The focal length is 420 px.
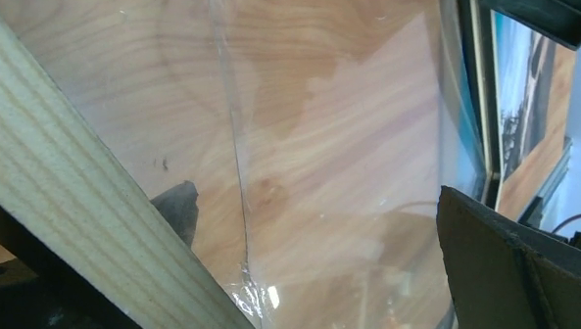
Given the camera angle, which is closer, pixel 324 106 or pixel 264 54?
pixel 264 54

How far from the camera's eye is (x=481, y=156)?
1.404ft

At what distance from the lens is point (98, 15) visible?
0.149 metres

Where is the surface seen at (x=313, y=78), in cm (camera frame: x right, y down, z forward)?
(1.3, -4.8, 23.4)

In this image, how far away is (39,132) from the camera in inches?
2.65

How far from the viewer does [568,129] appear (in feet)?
2.628

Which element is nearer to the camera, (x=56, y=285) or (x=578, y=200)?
(x=56, y=285)

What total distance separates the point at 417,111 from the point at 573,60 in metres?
0.543

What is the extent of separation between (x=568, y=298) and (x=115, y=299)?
0.266ft

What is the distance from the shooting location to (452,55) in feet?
1.128

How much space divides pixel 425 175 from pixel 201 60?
0.244 metres

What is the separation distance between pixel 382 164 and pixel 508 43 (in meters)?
0.234

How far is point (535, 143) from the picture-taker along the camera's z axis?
577 mm

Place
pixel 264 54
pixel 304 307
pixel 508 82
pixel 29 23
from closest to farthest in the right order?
pixel 29 23 → pixel 264 54 → pixel 304 307 → pixel 508 82

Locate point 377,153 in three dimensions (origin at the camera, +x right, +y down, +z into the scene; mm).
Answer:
(62, -8, 298)

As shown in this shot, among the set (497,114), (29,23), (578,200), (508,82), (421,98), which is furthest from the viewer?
(578,200)

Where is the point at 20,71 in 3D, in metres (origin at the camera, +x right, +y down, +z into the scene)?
(-0.040, -0.014, 0.064)

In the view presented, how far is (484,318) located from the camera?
0.105m

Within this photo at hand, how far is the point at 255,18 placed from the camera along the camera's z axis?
0.196m

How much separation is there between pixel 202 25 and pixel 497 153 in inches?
13.91

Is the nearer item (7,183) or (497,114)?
(7,183)

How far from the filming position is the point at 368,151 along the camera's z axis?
291 mm

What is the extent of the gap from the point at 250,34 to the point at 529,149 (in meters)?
0.514
